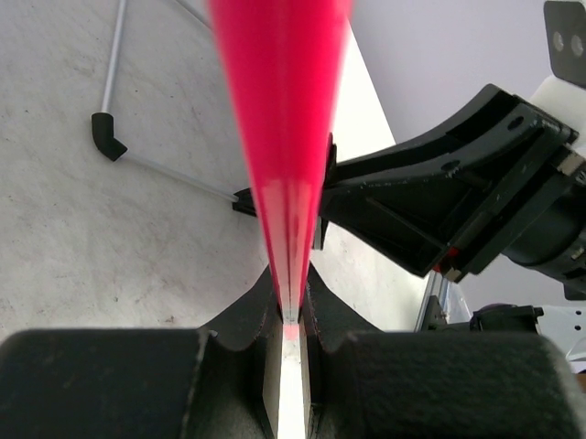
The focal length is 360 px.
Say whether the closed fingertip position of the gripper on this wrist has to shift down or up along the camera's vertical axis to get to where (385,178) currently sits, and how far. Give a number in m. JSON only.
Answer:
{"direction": "up", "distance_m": 0.042}

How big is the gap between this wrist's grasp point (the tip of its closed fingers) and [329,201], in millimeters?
67

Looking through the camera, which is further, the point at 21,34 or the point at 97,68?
the point at 97,68

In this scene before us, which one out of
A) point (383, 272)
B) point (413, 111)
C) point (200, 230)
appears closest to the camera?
point (200, 230)

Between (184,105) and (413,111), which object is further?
(413,111)

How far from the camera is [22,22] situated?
0.173 metres

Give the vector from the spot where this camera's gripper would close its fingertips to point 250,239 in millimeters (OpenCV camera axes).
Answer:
(-32, -7, 121)

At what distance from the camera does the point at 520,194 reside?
17.6 cm

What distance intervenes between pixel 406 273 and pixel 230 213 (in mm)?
384

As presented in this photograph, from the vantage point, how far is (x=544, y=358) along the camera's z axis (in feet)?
0.102

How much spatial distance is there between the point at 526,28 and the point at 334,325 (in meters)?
0.725

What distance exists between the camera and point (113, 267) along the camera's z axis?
17.9cm

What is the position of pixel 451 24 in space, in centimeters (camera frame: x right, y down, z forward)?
(27.9, -35.8, 63.2)

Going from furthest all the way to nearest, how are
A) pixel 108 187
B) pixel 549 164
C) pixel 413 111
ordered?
pixel 413 111 → pixel 108 187 → pixel 549 164

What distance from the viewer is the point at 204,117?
264mm

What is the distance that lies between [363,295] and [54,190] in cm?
32.2

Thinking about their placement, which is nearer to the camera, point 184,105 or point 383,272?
point 184,105

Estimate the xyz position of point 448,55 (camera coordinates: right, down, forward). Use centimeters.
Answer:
(28.1, -31.1, 65.0)

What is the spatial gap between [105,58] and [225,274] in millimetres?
149

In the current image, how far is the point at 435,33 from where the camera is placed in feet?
2.123

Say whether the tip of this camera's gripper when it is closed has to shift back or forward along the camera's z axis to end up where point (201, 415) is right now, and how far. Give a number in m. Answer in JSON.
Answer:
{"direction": "back", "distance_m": 0.115}

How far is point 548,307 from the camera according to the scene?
1.443 feet

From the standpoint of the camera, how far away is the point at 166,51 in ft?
0.814

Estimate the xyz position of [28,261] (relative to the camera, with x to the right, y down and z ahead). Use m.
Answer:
(-0.112, 0.015, 0.150)

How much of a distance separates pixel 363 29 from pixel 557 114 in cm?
60.3

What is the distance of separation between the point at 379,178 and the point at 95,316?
157mm

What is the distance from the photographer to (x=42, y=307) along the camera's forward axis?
0.149 metres
